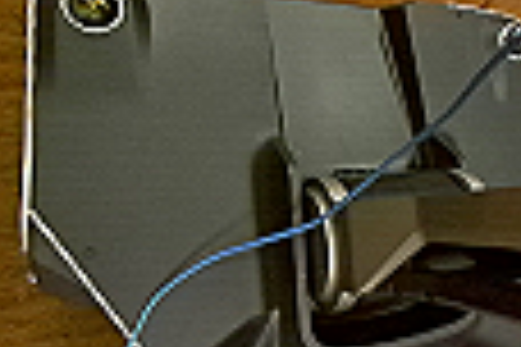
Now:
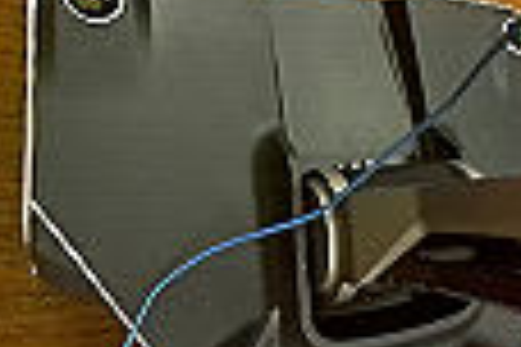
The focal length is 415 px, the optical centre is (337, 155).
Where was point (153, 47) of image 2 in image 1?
[152, 57]
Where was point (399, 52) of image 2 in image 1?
[399, 64]
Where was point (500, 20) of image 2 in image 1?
[498, 27]
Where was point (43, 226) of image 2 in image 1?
[43, 236]
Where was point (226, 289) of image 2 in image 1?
[224, 299]
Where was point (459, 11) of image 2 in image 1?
[458, 20]
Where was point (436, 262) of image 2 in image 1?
[435, 271]
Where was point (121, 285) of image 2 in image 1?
[120, 294]
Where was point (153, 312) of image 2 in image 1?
[152, 319]
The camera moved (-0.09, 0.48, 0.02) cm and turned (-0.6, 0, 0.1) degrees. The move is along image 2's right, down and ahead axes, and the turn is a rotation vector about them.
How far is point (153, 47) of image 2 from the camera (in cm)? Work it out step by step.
Match in image 1: (152, 57)
Lens distortion: small
With the camera's turn undone = (152, 57) rotated by (0.6, 0, -0.1) degrees = (151, 53)
Disparity in y = 53 - 47 = 6 px, too small to triangulate
Depth ≈ 40.7 cm
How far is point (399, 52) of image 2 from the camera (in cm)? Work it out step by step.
Match in image 1: (399, 64)
Lens distortion: small
With the camera's turn undone = (399, 64) rotated by (0.6, 0, -0.1) degrees = (399, 59)
Disparity in y = 59 - 52 = 7 px, too small to triangulate
Depth ≈ 55.5 cm
